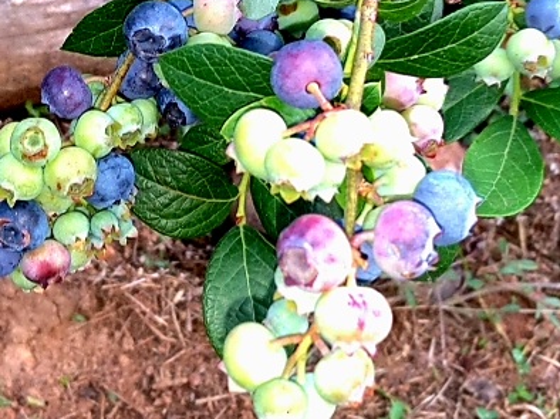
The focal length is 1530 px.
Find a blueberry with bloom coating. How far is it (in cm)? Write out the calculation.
Location: (405, 240)
Edges: (402, 280), (405, 200)
Size in the image = √((405 − 402)² + (280 − 200)²) = 80 px
Actual size ≈ 1.4 cm
Depth = focal length × actual size / size in the image = 1530 × 1.4 / 80 = 26.8 cm
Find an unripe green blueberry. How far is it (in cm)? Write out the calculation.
Location: (353, 318)
Edges: (314, 313), (391, 323)
Size in the image = √((391 − 314)² + (323 − 313)²) = 78 px
Actual size ≈ 1.3 cm
Depth = focal length × actual size / size in the image = 1530 × 1.3 / 78 = 25.5 cm
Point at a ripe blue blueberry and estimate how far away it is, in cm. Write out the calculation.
Location: (449, 203)
Edges: (437, 171), (462, 239)
Size in the image = √((462 − 437)² + (239 − 171)²) = 72 px
Actual size ≈ 1.3 cm
Depth = focal length × actual size / size in the image = 1530 × 1.3 / 72 = 27.6 cm
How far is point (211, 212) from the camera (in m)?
0.367
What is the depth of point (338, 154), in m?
0.266
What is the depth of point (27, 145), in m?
0.302
